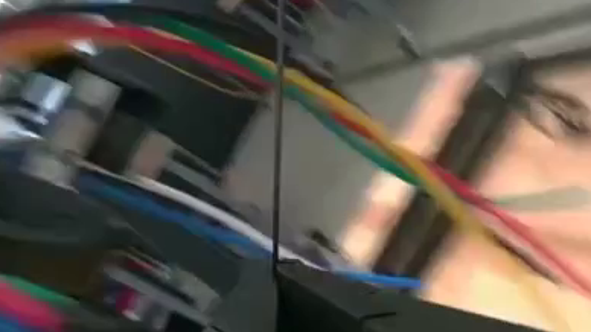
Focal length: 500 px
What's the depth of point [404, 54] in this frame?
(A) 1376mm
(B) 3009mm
B
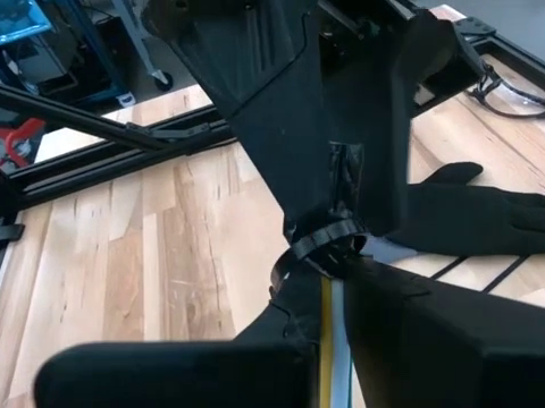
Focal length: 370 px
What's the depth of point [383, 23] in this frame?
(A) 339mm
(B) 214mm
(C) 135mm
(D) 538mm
C
